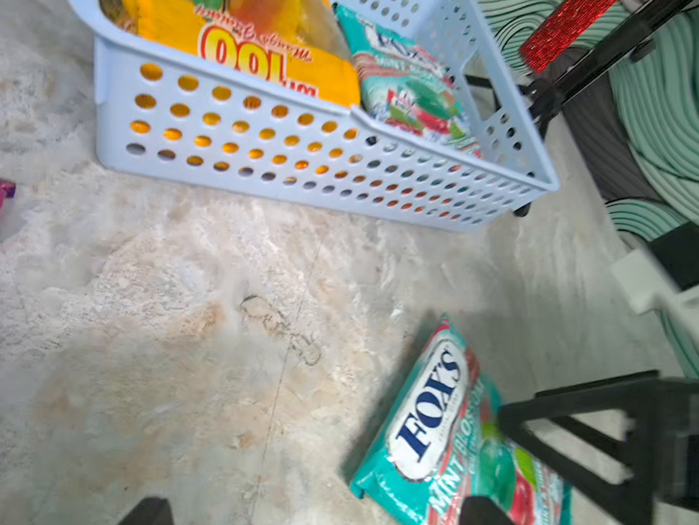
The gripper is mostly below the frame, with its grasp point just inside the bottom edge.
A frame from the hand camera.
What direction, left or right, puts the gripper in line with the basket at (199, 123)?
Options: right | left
left
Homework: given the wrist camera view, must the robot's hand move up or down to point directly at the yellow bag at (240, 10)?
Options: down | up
up
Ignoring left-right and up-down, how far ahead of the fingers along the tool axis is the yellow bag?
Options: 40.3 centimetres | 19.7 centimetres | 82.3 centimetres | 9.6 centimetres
19.7 centimetres
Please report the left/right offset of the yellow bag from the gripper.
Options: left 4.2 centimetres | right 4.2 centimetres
left 4.2 centimetres
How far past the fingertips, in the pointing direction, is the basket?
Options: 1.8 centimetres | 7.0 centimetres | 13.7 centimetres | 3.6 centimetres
13.7 centimetres
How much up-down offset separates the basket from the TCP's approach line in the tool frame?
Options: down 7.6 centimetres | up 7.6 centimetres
up 7.6 centimetres
